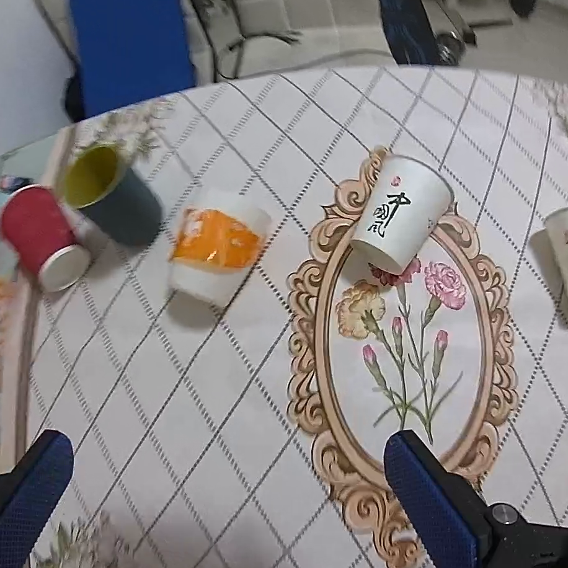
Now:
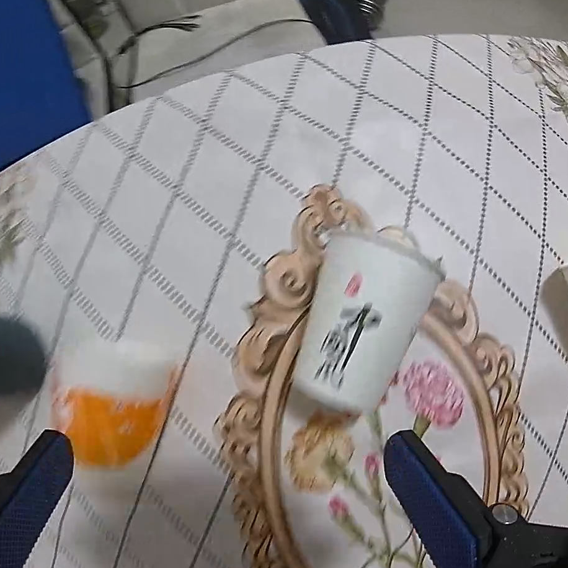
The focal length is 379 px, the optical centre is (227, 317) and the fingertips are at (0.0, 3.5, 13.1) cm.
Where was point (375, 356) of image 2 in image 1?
[407, 225]
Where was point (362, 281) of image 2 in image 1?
[402, 180]
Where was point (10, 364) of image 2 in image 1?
[142, 211]
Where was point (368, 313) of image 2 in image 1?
[403, 197]
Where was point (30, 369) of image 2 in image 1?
[151, 225]
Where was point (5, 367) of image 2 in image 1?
[138, 211]
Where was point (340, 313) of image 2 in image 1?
[386, 195]
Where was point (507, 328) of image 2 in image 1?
[501, 258]
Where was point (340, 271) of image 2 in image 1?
[389, 174]
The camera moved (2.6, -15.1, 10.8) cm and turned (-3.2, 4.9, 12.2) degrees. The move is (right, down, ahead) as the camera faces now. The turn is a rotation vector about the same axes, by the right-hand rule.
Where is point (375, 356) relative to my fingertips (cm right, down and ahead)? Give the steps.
Same point in image 1: (407, 225)
Lens distortion: too large to triangulate
Depth ≈ 21.1 cm
Right of the camera ≈ 8.7 cm
Down from the camera ≈ 2.3 cm
From the fingertips = (right, down, depth) - fingertips = (8.7, 2.3, 21.1) - (0.0, 3.5, 13.1) = (8.7, -1.2, 8.0) cm
Between the fingers? no
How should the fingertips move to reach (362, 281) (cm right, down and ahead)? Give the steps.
Same point in image 1: (402, 180)
Lens distortion: too large to triangulate
Depth ≈ 21.2 cm
Right of the camera ≈ 7.9 cm
Down from the camera ≈ -2.1 cm
From the fingertips = (right, down, depth) - fingertips = (7.9, -2.1, 21.2) - (0.0, 3.5, 13.1) = (7.9, -5.6, 8.1) cm
Between the fingers? no
